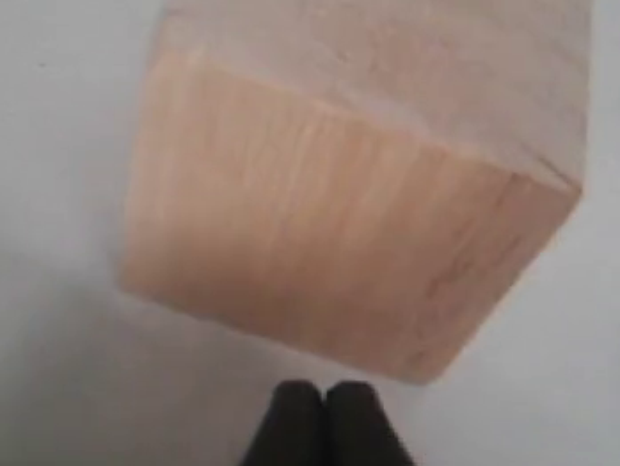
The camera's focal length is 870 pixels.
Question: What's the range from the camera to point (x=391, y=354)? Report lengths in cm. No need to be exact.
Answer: 15 cm

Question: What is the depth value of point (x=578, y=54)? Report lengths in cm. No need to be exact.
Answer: 12 cm

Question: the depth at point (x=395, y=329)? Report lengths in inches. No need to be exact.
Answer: 6 in

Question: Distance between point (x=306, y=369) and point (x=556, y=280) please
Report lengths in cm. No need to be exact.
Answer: 6 cm

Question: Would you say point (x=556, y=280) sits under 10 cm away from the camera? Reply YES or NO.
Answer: NO

